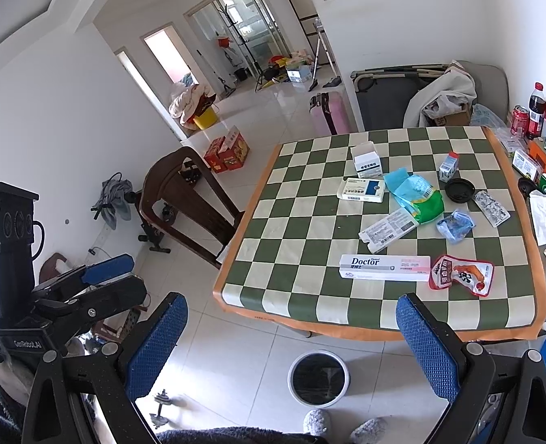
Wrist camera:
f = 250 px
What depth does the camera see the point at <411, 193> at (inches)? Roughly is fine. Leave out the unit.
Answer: 23
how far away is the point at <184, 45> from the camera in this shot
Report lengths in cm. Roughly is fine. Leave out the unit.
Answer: 356
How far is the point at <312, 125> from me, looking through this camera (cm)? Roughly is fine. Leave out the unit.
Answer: 243
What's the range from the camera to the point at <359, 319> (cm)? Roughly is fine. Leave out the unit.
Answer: 50
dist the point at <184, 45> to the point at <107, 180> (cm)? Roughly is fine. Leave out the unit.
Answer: 321
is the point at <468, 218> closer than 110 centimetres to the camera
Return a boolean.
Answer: True
